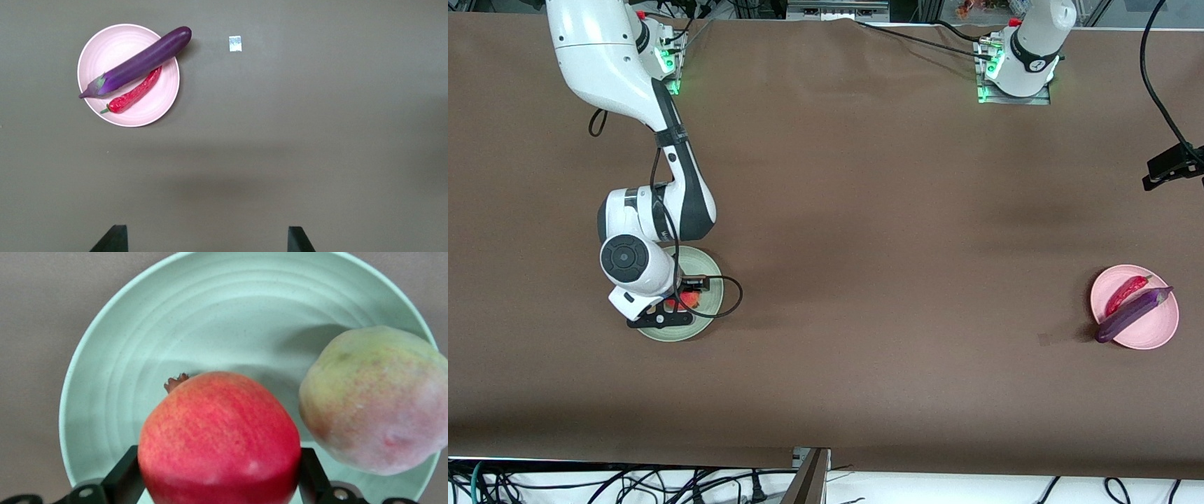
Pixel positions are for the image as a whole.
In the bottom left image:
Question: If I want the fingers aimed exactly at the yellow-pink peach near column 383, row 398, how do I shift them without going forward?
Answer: right 2.9 in / up 1.6 in

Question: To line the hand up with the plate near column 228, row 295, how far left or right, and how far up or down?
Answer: right 0.1 in / up 3.5 in

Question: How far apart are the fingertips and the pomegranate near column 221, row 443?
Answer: 1.9 in

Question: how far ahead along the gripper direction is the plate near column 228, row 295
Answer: 0.8 in

